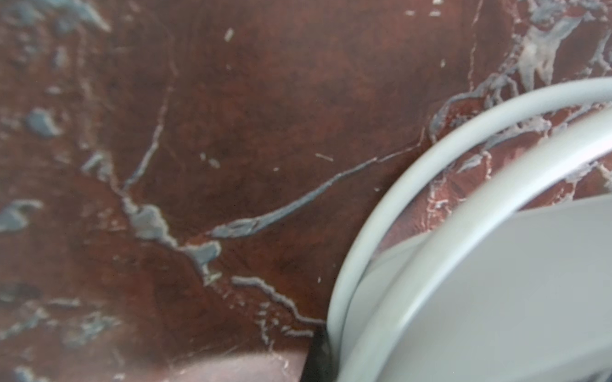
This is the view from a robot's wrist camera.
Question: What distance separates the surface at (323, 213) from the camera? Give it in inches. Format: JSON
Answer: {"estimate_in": 3.4}

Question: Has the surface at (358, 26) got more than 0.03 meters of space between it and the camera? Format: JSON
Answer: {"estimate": true}

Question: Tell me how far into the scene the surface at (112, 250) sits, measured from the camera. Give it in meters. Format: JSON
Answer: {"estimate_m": 0.077}

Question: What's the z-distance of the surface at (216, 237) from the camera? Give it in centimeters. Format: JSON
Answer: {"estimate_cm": 8.1}

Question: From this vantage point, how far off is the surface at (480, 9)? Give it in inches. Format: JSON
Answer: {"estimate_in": 3.0}

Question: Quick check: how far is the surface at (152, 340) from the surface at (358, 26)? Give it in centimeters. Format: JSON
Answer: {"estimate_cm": 9.1}

